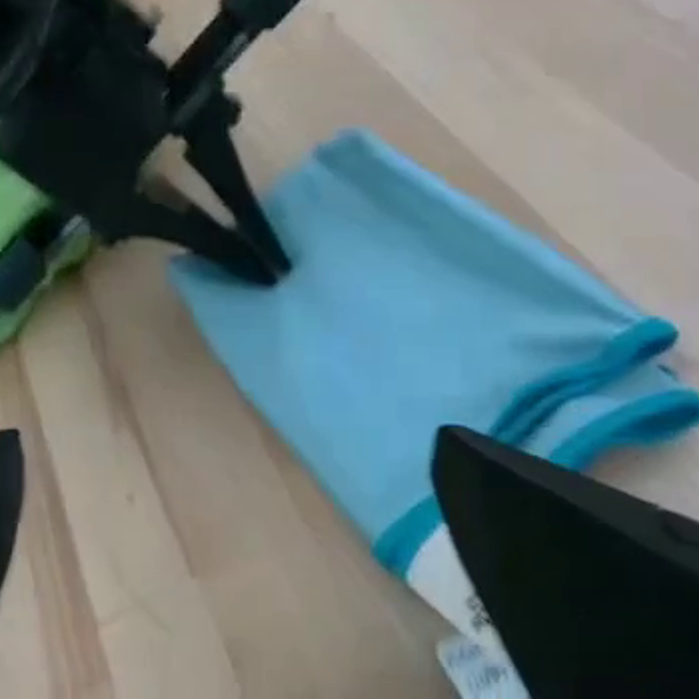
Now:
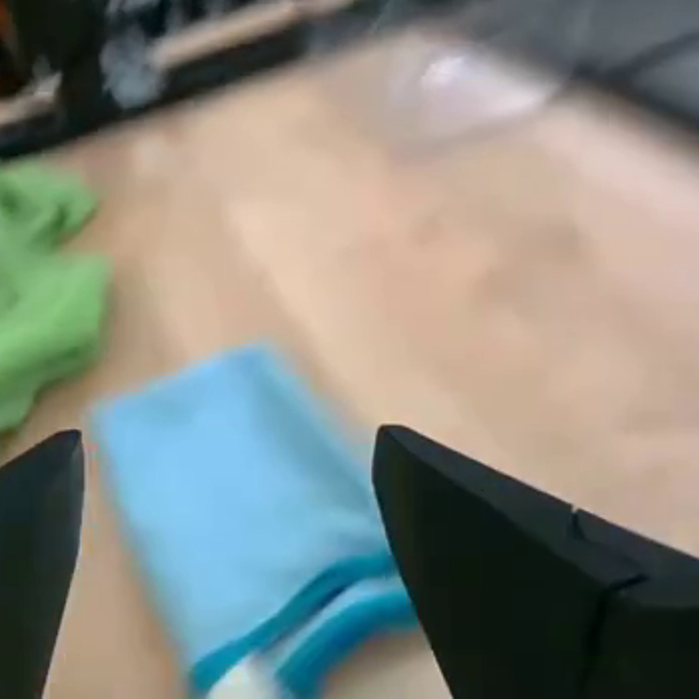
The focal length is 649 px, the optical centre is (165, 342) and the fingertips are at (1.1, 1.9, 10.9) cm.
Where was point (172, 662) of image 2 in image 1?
[354, 539]
